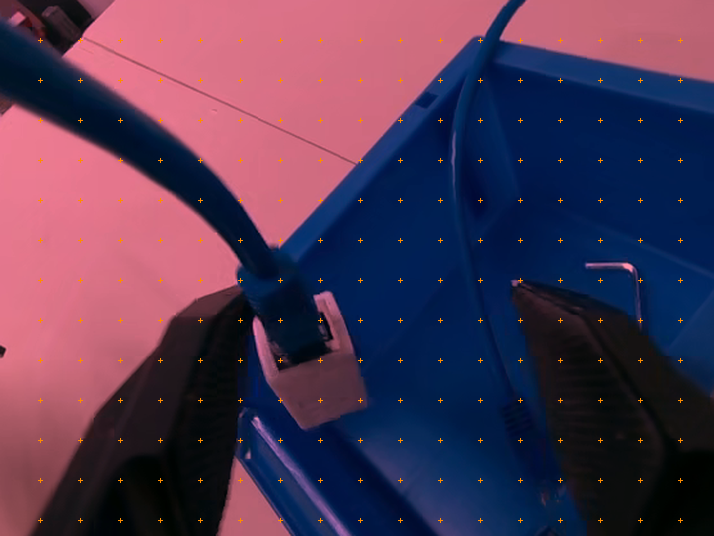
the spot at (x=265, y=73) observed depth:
39.8 cm.
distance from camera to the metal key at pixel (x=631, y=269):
19.8 cm.
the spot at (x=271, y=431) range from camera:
17.9 cm.
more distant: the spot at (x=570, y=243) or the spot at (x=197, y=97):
The spot at (x=197, y=97).
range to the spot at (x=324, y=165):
31.5 cm.
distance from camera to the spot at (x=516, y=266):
21.5 cm.
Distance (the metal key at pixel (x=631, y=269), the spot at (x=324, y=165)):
18.3 cm.
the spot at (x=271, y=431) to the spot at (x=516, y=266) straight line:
11.8 cm.
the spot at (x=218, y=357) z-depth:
7.6 cm.
